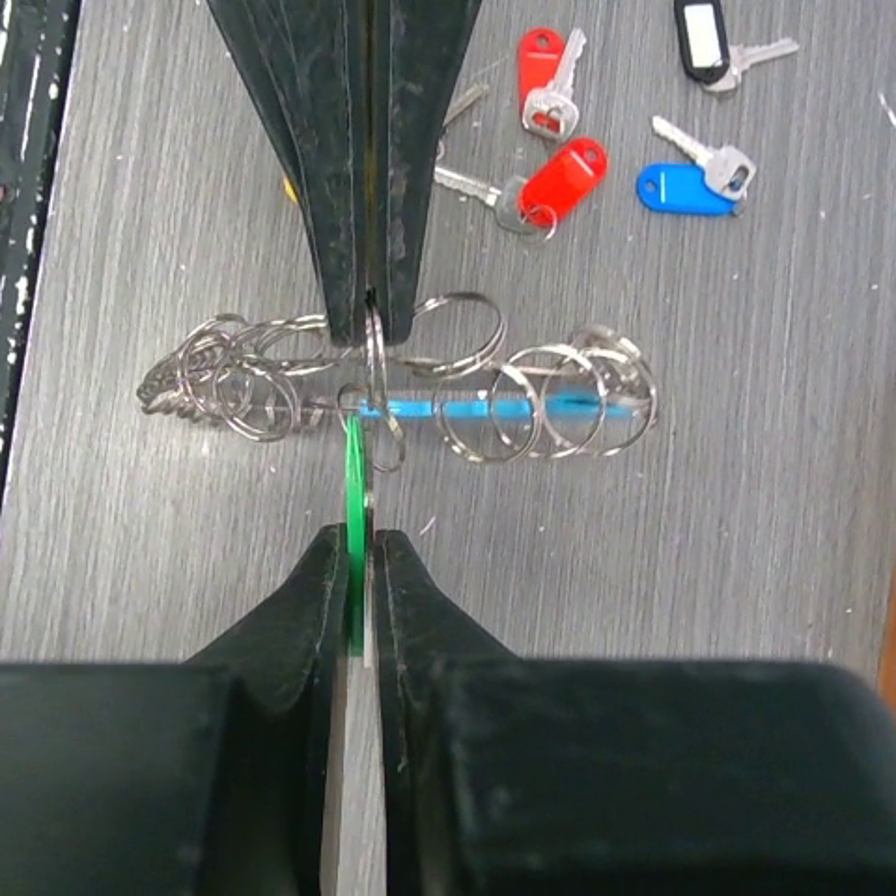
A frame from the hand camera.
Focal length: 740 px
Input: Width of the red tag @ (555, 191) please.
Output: Best guess: 2.1 centimetres.
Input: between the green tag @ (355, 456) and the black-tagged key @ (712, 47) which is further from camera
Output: Probably the black-tagged key.
